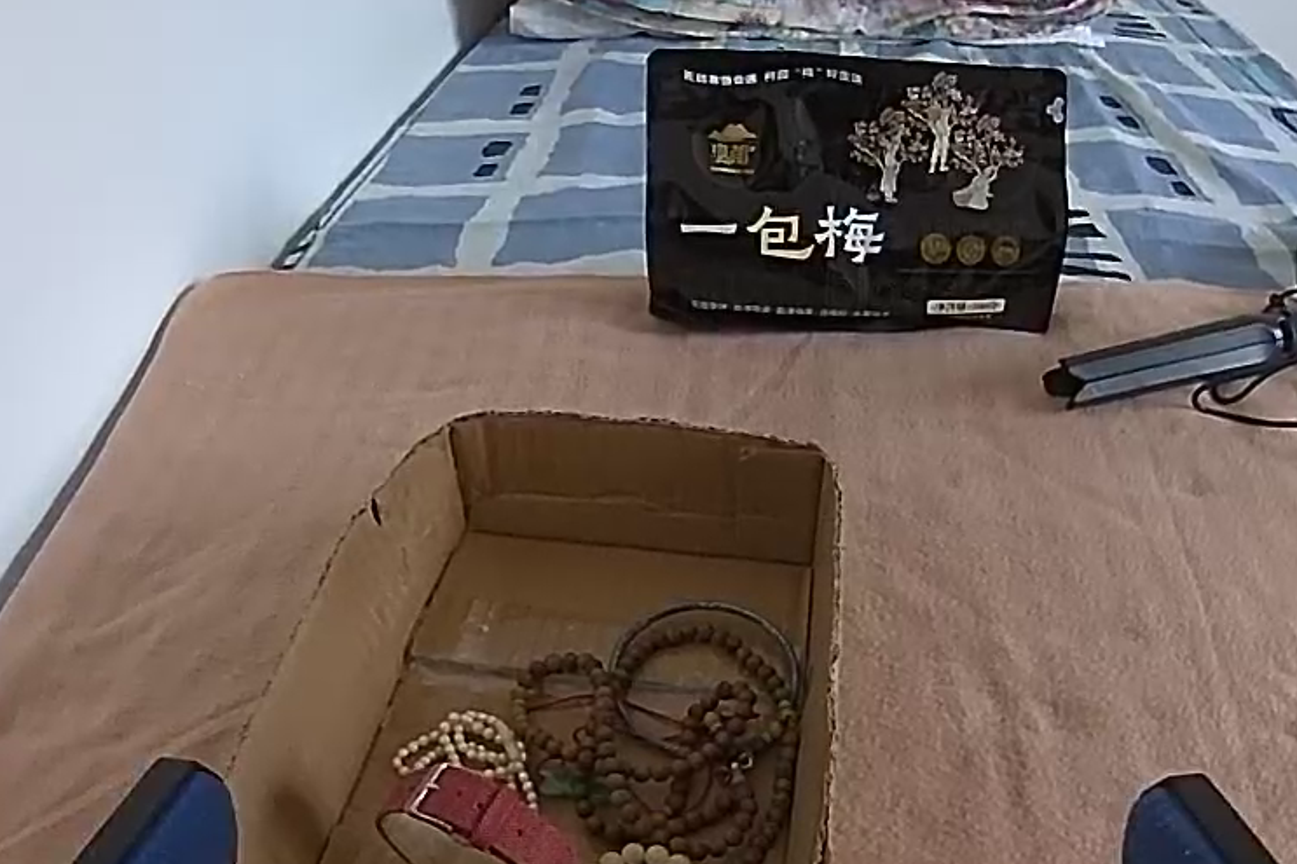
Find the cardboard box. Give the pixel, then the depth in cm. Don't guess: give n/a if it isn't shown.
[388, 575], 40.7 centimeters
Where in the image do you see a pink blanket, and how far from the camera (in cm)? Don't guess: give n/a if it isn't shown.
[1016, 767], 36.4 centimeters
narrower than 30 centimeters, the black snack bag? Write 1 for yes and 0 for no. Don't guess: give n/a if it isn't shown.
1
